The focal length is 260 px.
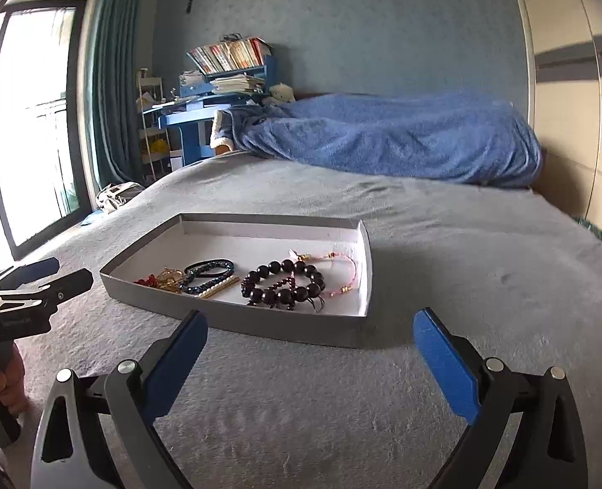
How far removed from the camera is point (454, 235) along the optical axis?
15.28 inches

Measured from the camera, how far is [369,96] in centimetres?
107.2

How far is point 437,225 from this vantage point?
1.403 ft

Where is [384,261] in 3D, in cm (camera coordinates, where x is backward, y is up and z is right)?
(-32.2, -2.2, 10.8)

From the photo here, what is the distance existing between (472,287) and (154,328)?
35.1cm

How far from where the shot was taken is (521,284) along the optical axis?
245 mm

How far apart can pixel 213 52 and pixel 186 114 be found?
0.538 metres

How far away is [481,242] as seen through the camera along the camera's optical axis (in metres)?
0.362

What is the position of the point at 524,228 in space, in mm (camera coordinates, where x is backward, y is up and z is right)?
(-409, 34, 493)

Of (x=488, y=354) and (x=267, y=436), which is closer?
(x=267, y=436)

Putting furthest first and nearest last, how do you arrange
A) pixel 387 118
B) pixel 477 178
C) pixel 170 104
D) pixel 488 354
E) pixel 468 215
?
pixel 170 104
pixel 387 118
pixel 477 178
pixel 468 215
pixel 488 354

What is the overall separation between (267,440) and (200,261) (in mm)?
248

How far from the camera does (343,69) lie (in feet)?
4.713

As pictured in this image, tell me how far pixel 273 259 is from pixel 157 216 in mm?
322

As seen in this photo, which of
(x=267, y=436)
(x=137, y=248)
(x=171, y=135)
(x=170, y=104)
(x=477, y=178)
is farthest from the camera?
(x=171, y=135)

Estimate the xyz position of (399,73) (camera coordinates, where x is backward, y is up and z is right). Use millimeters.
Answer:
(-1343, 1130, 645)

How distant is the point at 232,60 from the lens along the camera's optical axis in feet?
4.633

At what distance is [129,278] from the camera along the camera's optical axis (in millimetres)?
277

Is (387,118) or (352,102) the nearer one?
(387,118)

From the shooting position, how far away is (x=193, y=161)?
1.867 m

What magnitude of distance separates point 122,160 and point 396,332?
2188 mm

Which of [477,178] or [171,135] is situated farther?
[171,135]

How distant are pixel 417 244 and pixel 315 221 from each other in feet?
0.523
